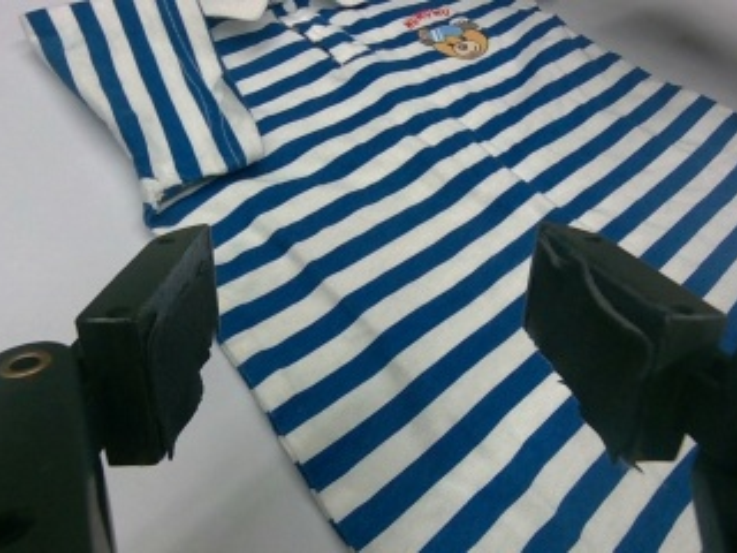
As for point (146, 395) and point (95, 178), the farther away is point (95, 178).
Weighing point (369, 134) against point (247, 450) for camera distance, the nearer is point (247, 450).
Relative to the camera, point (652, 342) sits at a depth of 3.0 inches.
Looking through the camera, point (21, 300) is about 6.4 inches away.
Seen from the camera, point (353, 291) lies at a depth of 7.3 inches.
